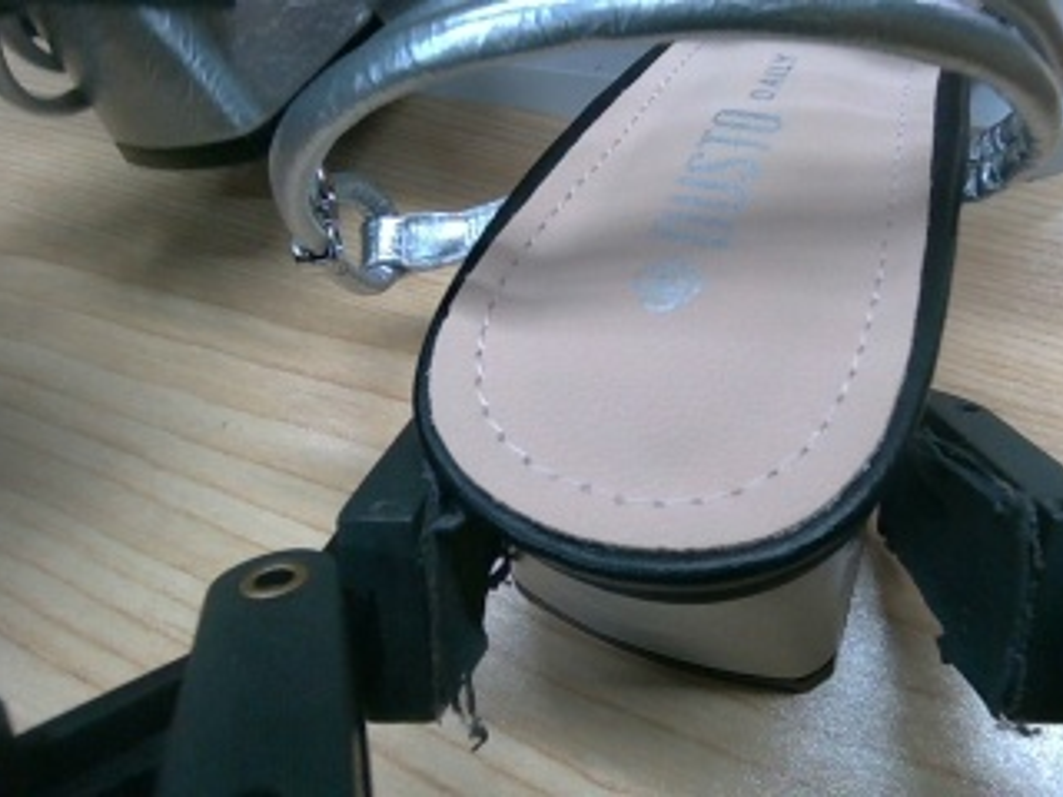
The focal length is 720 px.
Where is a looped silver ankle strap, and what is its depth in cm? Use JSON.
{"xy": [994, 41], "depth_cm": 6.1}
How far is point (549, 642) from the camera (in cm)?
11.1
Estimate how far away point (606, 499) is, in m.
0.063
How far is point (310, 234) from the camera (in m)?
0.102
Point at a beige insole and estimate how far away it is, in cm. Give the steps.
Location: (676, 340)
Edge pixels: (481, 263), (912, 321)
Size in the image = √((912 - 481)² + (321 - 263)²) = 435 px
Actual size ≈ 4.7 cm
Depth = focal length × actual size / size in the image = 720 × 4.7 / 435 = 7.8 cm
